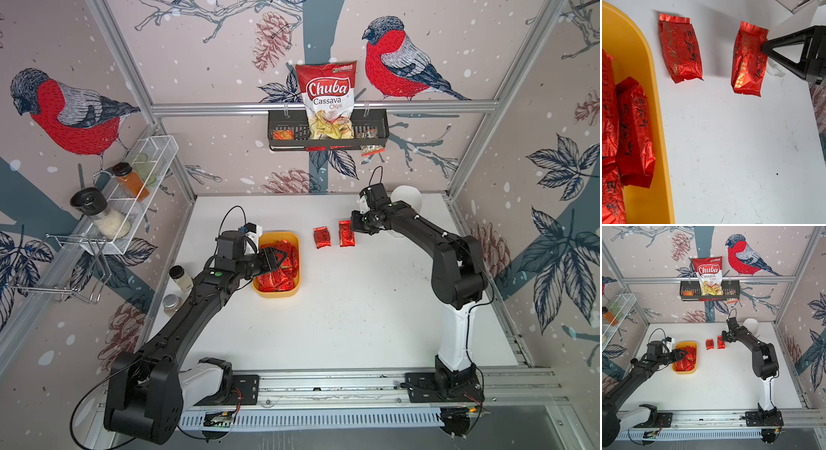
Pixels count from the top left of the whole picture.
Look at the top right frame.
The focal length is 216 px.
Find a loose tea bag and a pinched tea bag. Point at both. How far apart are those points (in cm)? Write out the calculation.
Loose tea bag: pixel (680, 51), depth ≈ 31.5 cm
Pinched tea bag: pixel (748, 63), depth ≈ 33.1 cm
Gap across the image ≈ 10.2 cm
Depth gap = 33.1 − 31.5 = 1.6 cm
Total distance = √(gap across the image² + depth gap²) = √(10.2² + 1.6²) = 10.3 cm
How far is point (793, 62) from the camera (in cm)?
33.6
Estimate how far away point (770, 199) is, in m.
0.435
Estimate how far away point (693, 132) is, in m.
0.329
